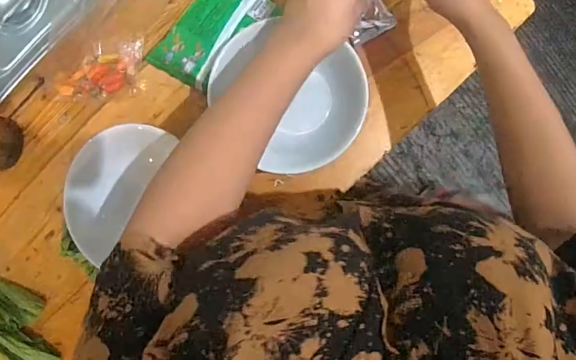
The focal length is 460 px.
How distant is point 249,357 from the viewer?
212 millimetres

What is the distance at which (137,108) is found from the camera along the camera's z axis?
495mm

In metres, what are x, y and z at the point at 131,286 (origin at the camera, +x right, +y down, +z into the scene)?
(-0.105, 0.072, 0.288)

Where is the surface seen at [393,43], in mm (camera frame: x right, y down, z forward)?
(124, -160, 508)

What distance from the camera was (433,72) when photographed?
512 mm

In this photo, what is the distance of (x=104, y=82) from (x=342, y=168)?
0.29 meters

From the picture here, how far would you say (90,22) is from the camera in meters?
0.42

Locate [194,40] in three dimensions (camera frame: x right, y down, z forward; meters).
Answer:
(-0.101, -0.150, 0.470)

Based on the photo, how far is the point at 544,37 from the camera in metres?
1.35

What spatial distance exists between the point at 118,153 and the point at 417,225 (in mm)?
330

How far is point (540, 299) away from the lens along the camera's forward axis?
212 mm

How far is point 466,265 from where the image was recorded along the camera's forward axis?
0.773 ft

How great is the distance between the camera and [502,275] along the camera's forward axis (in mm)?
223

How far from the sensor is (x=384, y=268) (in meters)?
0.27

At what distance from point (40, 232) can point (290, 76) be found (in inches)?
14.23
